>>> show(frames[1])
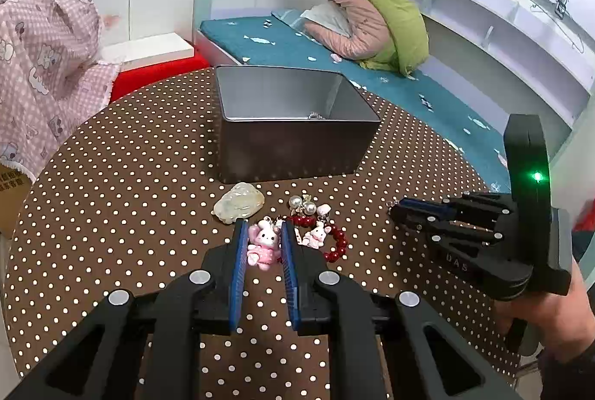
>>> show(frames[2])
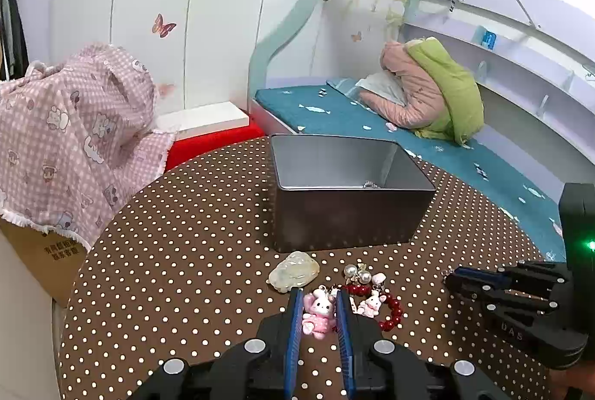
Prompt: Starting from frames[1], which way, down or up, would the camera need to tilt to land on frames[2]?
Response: Up

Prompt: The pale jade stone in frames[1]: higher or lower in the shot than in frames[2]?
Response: Higher

